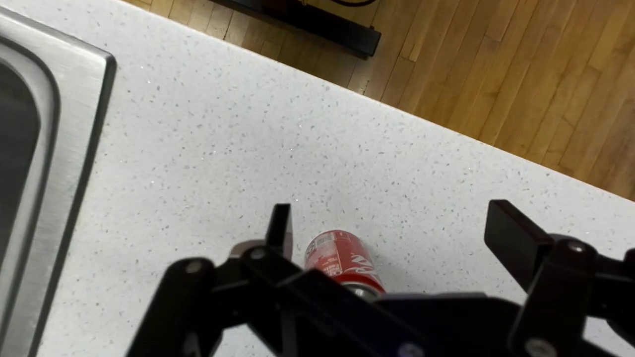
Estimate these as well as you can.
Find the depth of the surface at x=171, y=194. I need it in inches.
12.6
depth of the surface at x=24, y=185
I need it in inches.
12.1
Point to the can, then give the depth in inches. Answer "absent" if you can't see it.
x=337, y=253, 10.7 in
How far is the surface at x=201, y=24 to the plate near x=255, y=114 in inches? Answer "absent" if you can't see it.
absent
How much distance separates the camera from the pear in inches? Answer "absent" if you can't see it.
absent
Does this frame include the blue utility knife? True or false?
false
